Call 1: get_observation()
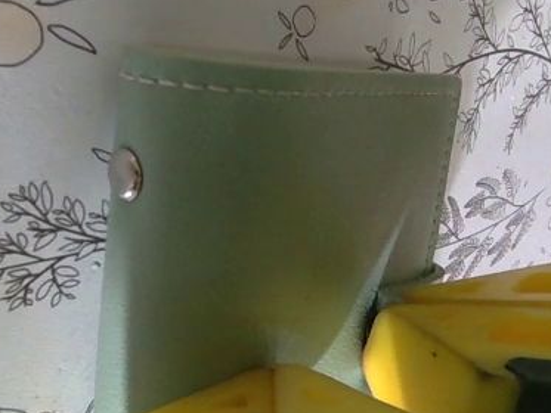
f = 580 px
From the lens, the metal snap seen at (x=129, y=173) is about 7.3 centimeters away.
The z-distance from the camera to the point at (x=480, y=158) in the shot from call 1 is 16.8 centimeters.
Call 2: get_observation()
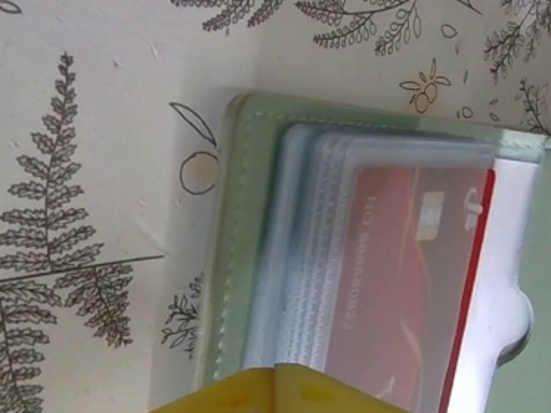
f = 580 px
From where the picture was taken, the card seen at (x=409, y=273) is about 12.2 centimeters away.
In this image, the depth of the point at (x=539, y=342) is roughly 16.2 centimeters.
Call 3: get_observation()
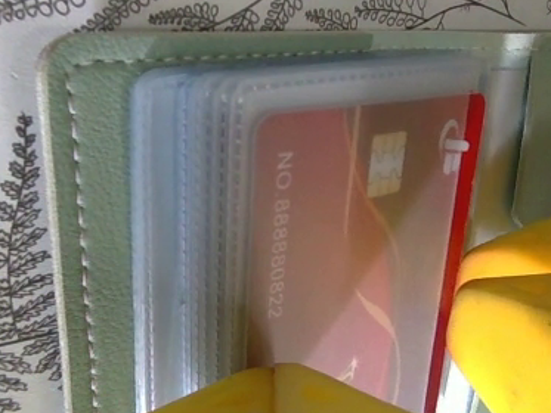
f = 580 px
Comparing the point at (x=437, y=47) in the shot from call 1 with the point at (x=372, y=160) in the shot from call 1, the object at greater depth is the point at (x=437, y=47) in the shot from call 1.
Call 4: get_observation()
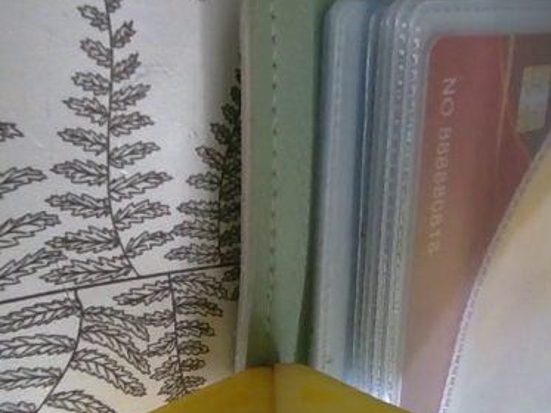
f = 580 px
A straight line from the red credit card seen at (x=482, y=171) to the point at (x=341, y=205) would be 2.7 centimeters long.
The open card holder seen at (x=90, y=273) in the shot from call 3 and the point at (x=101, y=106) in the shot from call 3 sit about 2.5 centimeters from each other.
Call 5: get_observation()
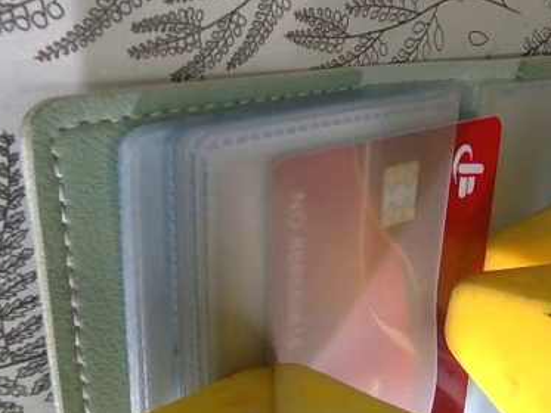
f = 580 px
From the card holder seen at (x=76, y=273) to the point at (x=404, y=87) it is 6.5 centimeters.
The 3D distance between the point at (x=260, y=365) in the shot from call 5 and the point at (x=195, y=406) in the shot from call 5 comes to 1.7 centimeters.
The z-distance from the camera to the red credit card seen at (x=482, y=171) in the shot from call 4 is 9.7 centimeters.
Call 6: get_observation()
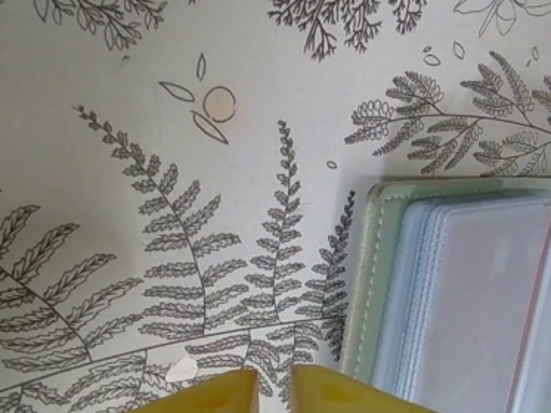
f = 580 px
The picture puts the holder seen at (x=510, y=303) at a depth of 17.1 centimeters.
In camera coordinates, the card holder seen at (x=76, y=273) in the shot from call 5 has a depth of 7.9 centimeters.
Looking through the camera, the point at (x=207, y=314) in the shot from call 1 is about 8.1 centimeters away.
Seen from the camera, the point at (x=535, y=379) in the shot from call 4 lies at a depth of 12.7 centimeters.
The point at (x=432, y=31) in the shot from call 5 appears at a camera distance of 11.2 centimeters.
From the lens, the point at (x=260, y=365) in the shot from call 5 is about 9.3 centimeters away.
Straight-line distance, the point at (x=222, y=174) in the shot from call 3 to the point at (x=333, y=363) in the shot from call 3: 4.4 centimeters.
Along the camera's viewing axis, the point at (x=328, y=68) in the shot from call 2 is 11.6 centimeters out.
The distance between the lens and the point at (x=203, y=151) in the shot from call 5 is 7.6 centimeters.
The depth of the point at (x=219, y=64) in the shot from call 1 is 7.0 centimeters.
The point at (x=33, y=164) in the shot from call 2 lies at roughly 8.3 centimeters from the camera.
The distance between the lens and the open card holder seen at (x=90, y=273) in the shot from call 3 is 8.6 centimeters.
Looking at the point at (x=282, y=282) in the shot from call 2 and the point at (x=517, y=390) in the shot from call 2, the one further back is the point at (x=517, y=390) in the shot from call 2.
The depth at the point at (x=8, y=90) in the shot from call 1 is 6.9 centimeters.
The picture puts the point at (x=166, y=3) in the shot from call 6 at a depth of 10.4 centimeters.
